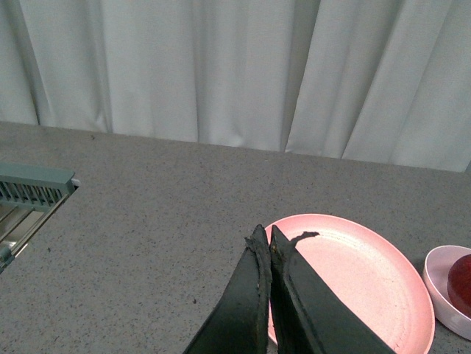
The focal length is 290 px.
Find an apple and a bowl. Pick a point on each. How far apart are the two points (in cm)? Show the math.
Apple: at (460, 271), depth ≈ 35.7 cm
Bowl: at (442, 257), depth ≈ 39.7 cm
Offset in the image plane ≈ 0.9 cm
Depth offset = 39.7 − 35.7 = 4.0 cm
Total distance = √(offset in the image plane² + depth offset²) = √(0.9² + 4.0²) = 4.1 cm
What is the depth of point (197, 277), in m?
0.39
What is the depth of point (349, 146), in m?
0.65
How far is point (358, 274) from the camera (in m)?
0.40
